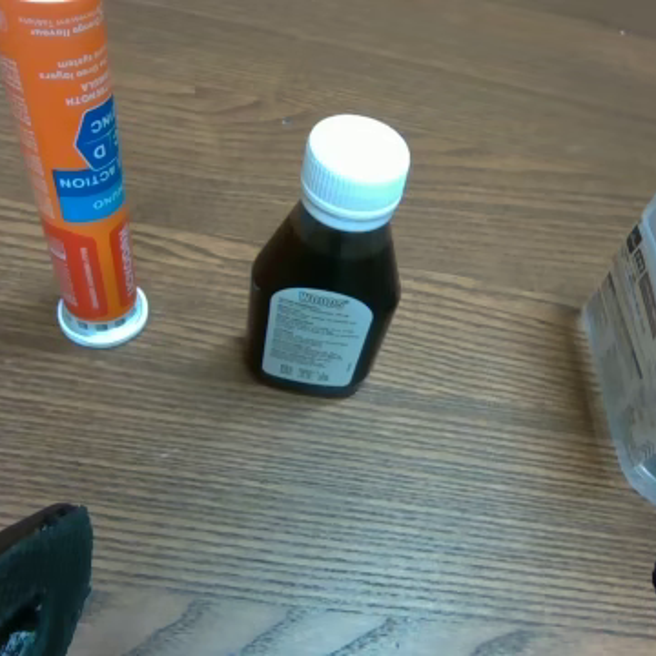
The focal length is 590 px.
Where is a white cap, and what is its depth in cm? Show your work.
Location: (356, 166)
Opposite edges: (343, 230), (365, 117)
Span in pixels = sqrt((365 - 343)^2 + (230 - 117)^2) = 115 px
Actual span: about 3.4 cm
Distance from the camera = focal length * actual span / span in pixels = 590 * 3.4 / 115 = 17.4 cm
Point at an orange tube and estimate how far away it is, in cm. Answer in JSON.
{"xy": [48, 35], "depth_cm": 14.0}
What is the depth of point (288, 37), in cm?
41.1
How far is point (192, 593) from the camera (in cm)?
18.9
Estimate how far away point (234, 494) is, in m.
0.21
